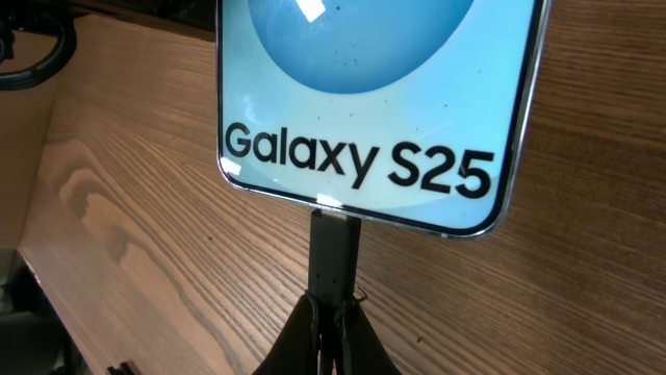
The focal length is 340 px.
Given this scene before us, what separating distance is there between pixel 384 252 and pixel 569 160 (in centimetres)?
11.2

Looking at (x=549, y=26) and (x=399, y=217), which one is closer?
(x=399, y=217)

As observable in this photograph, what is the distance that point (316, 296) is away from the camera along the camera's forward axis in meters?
0.085

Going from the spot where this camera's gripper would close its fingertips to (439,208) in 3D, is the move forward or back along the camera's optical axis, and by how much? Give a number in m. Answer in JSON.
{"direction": "back", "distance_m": 0.029}

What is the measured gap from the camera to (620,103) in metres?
0.159

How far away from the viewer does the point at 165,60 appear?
37.9 centimetres

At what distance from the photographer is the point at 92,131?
0.466 m

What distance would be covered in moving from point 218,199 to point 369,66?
0.876 feet

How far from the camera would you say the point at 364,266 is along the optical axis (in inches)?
8.78

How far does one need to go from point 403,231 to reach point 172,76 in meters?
0.309

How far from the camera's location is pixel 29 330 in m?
1.683

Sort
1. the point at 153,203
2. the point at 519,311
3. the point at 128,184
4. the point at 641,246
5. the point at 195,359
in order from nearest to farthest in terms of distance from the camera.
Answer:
the point at 641,246 < the point at 519,311 < the point at 195,359 < the point at 153,203 < the point at 128,184

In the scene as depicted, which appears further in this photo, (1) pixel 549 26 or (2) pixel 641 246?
(1) pixel 549 26

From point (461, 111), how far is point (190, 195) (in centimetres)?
31.5

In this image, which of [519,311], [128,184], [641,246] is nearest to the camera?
[641,246]

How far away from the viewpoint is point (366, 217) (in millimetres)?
73

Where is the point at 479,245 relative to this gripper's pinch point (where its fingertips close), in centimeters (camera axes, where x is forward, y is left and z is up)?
(9.2, -8.3, 0.2)

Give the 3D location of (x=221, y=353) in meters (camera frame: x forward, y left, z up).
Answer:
(0.288, 0.093, -0.143)

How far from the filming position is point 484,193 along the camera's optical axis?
61 mm

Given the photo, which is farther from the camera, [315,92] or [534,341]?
[534,341]

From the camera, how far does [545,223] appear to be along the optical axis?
6.71 inches

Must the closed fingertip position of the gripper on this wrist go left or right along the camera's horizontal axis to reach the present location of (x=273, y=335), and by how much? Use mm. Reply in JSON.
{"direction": "left", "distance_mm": 44}

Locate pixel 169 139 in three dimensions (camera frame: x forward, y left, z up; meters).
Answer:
(0.360, 0.172, 0.051)

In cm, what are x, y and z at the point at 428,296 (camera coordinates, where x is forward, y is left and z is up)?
(19.9, -5.8, -6.5)

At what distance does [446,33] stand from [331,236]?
0.162ft

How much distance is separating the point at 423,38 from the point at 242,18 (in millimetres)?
44

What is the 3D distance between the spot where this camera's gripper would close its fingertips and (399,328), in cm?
13.0
